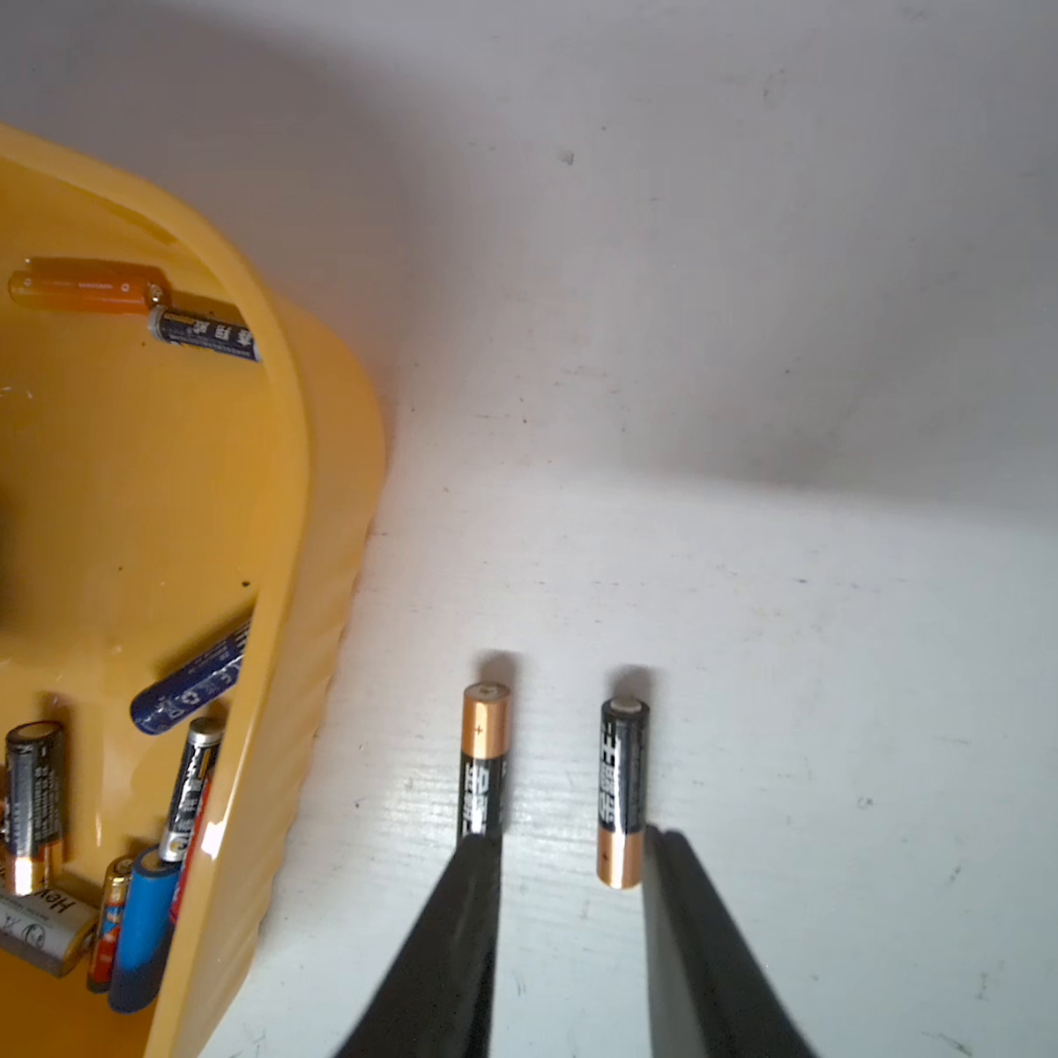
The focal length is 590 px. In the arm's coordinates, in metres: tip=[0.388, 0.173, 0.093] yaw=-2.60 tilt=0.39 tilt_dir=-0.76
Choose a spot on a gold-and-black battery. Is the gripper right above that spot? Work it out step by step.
Gold-and-black battery: at (625, 718)
Going straight down, the gripper lands at: (595, 686)
Offset right in the picture ~ 0.009 m
Offset up in the picture ~ -0.004 m
Picture right, in the arm's axes = (cos(yaw), sin(yaw)) = (cos(-2.60), sin(-2.60)) = (-0.857, -0.516)
Picture up, in the arm's axes = (-sin(yaw), cos(yaw)) = (0.516, -0.857)
Move = offset right * picture right + offset up * picture up = 0.009 * (-0.857, -0.516) + (-0.004) * (0.516, -0.857) = (-0.010, -0.001) m
Target = tip + move = (0.388, 0.173) + (-0.010, -0.001) = (0.378, 0.172) m
Length of the move = sqrt((-0.010)**2 + (-0.001)**2) = 0.010 m
Lined up (within 0.02 m)? 0.010 < 0.02, so yes
